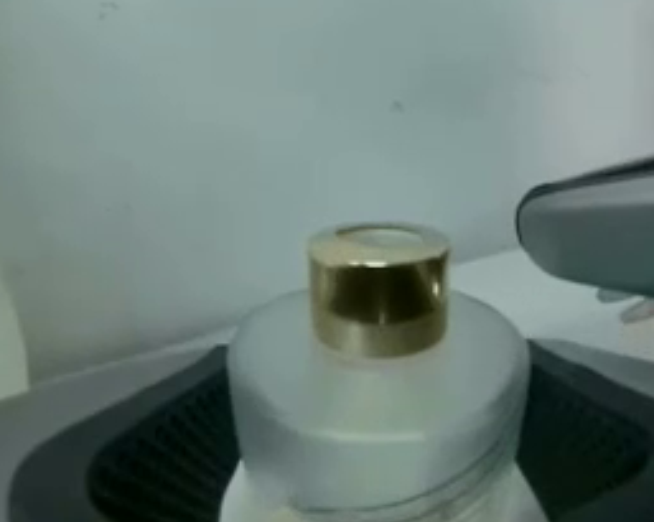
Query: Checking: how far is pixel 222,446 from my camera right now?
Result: 8.7 cm
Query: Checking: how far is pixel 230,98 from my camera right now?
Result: 18.6 cm
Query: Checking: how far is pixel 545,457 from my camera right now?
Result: 7.2 cm
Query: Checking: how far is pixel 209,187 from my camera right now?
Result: 19.6 cm
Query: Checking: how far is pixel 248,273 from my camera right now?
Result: 22.6 cm
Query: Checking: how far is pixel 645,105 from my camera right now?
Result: 56.3 cm
